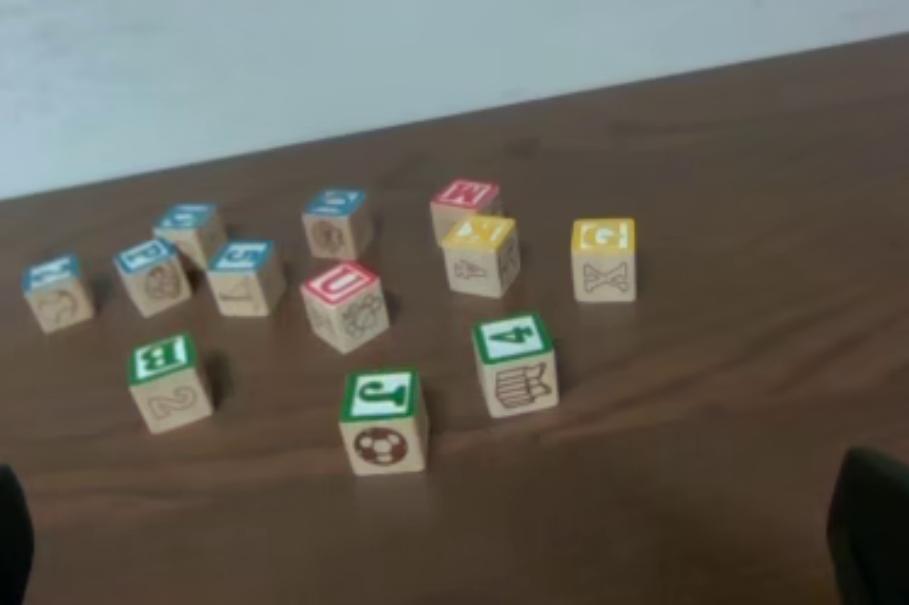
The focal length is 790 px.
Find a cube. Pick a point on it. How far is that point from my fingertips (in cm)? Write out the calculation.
Where the fingertips would meet: pixel (413, 536), depth ≈ 9.5 cm
Cube: pixel (516, 363), depth ≈ 32.1 cm
Forward = object depth - fingertip depth = 32.1 - 9.5 = 22.6 cm
Right of the fingertips ≈ 4.1 cm
Down from the fingertips ≈ 1.3 cm
Total distance = sqrt(forward^2 + right^2 + down^2) = sqrt(22.6^2 + 4.1^2 + 1.3^2) = 23.0 cm
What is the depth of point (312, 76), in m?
0.598
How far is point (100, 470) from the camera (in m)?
0.349
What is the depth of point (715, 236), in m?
0.418
